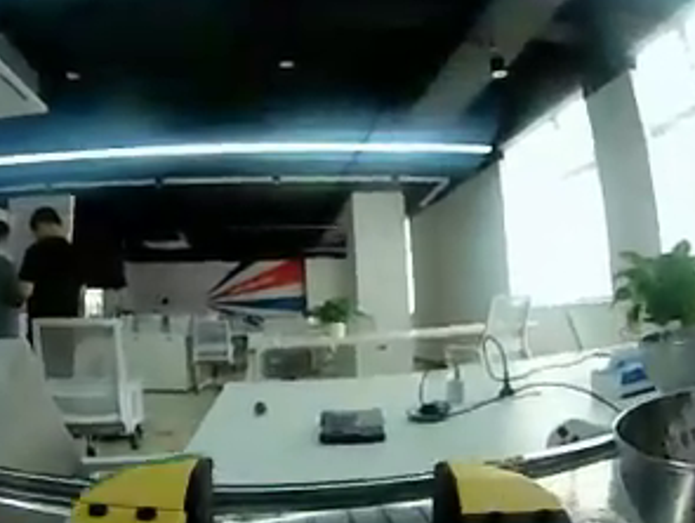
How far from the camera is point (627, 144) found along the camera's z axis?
3347 millimetres

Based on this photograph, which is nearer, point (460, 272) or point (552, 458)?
point (552, 458)

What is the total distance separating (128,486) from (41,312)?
120.32 inches

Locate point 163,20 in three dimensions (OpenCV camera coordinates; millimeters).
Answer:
(-1161, -1549, 2770)

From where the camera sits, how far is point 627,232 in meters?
3.393

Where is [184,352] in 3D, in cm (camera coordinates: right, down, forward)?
(-185.2, 105.1, 544.4)

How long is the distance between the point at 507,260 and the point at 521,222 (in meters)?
0.478

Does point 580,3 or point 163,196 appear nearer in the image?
point 580,3

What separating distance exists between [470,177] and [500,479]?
243.69 inches

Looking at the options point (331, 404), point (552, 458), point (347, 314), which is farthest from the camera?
point (347, 314)

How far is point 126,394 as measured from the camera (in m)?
2.134

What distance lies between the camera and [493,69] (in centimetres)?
340.4

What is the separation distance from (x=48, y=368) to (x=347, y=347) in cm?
245.7

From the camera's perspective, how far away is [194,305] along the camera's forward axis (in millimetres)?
5352

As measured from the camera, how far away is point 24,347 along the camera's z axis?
3.349ft

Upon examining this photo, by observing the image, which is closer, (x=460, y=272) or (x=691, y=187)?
(x=691, y=187)

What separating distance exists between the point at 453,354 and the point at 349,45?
231.6 centimetres

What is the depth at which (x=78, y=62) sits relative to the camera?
2991 millimetres

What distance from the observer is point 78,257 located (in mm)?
2724

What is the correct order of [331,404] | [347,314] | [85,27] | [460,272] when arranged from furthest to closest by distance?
[460,272] → [347,314] → [85,27] → [331,404]

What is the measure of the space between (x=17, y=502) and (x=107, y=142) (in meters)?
4.493

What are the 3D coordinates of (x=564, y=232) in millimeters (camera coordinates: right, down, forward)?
(1975, -255, 4228)

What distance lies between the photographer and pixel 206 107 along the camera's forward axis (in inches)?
156.89
